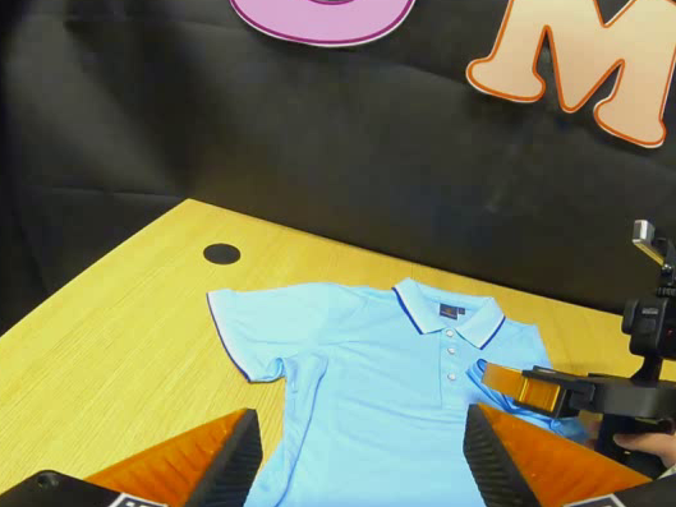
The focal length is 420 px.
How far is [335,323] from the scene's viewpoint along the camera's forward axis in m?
0.473

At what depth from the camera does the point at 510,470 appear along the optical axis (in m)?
0.096

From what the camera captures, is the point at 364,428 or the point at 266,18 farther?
the point at 266,18

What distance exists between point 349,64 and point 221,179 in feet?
0.927

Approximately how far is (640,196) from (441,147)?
0.330m

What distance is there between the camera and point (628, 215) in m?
0.512

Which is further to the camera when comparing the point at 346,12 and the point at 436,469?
the point at 346,12

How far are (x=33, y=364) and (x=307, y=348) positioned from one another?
29.8cm

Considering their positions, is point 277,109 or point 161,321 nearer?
point 161,321

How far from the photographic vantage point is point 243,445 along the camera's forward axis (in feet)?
0.413

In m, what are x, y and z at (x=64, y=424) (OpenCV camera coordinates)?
(-0.243, 0.169, 0.269)

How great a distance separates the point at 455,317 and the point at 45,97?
0.778 metres

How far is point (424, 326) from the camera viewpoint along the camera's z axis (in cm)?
48.5

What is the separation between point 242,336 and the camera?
424mm

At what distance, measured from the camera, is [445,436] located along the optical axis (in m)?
0.344

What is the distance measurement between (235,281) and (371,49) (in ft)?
1.282

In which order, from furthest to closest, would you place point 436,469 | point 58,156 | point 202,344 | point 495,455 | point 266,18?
point 58,156
point 266,18
point 202,344
point 436,469
point 495,455

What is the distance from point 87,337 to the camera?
365mm

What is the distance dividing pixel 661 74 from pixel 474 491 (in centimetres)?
64.6

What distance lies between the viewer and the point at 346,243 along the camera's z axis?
0.644 metres

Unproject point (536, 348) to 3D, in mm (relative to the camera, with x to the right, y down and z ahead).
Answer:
(259, 143, 480)

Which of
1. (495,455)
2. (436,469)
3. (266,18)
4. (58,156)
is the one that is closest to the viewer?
(495,455)

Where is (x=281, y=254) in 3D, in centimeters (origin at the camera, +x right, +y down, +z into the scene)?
(-8.1, 0.2, 58.5)
